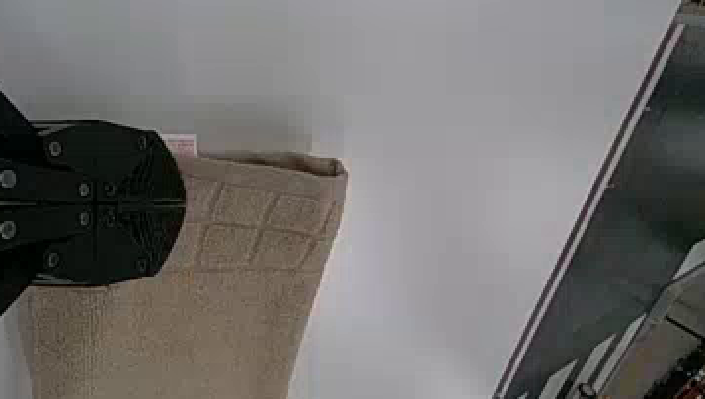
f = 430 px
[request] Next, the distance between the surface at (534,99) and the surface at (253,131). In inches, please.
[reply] 9.9 inches
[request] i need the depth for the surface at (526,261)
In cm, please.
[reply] 50.2 centimetres
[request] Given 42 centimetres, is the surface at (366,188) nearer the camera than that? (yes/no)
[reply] yes
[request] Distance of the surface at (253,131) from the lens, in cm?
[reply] 21.8 centimetres
